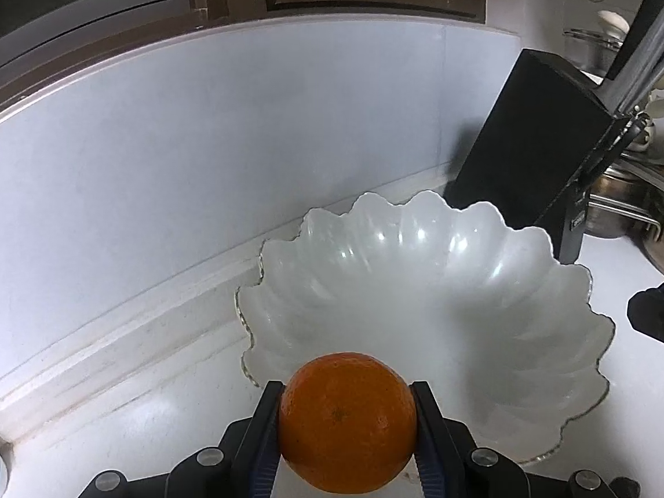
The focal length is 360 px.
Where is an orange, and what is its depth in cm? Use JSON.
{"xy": [349, 425], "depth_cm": 8.9}
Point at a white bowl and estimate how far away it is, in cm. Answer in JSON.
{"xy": [464, 301], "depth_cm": 32.4}
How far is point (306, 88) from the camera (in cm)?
26.2
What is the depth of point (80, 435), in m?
0.236
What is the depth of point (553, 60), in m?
0.239
